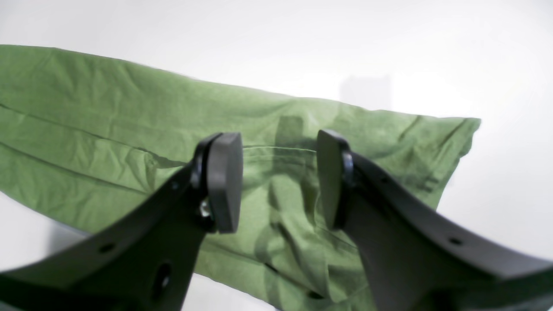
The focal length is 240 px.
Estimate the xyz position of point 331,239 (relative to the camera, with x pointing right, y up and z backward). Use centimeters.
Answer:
(5.0, -7.7, -21.8)

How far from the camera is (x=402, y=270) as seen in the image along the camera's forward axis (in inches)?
2.40

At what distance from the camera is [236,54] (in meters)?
0.242

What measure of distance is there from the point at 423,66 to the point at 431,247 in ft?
0.771

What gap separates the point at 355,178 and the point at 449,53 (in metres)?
0.227

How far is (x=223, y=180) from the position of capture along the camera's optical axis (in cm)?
8.6

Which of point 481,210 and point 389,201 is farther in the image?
point 481,210

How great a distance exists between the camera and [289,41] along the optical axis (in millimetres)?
240

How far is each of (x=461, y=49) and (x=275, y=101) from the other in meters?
0.187

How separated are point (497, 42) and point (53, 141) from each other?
1.504 ft

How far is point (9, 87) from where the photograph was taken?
253mm

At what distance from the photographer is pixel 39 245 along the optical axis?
242 mm

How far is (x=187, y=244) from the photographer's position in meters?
0.080

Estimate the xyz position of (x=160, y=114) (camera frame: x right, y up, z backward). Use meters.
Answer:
(-0.120, 0.043, -0.241)

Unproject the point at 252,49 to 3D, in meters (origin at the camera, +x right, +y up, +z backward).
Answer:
(-0.026, 0.109, -0.242)

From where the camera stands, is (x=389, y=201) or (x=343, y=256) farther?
(x=343, y=256)

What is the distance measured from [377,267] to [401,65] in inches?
8.65

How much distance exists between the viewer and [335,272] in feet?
0.696

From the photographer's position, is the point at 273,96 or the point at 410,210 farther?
the point at 273,96

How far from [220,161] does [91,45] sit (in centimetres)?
27.3

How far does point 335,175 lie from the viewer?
91 millimetres
